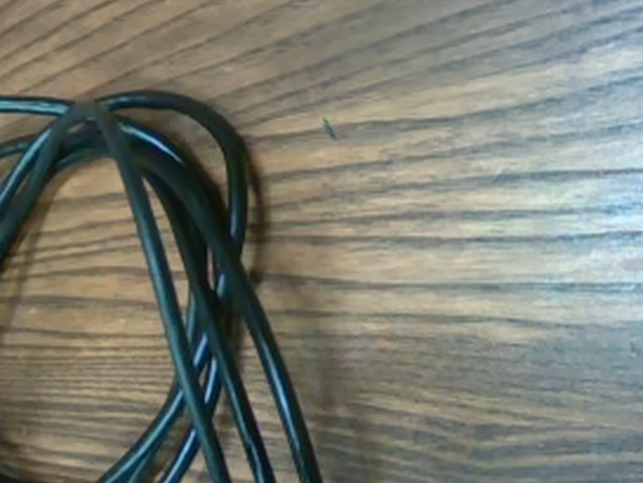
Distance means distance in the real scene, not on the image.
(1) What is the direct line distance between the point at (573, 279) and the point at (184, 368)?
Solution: The direct distance between the point at (573, 279) and the point at (184, 368) works out to 8.8 cm.
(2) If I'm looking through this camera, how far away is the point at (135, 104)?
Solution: The camera sees the point at (135, 104) at a depth of 21.0 cm.
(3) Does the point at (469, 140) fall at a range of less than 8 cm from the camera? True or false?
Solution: False
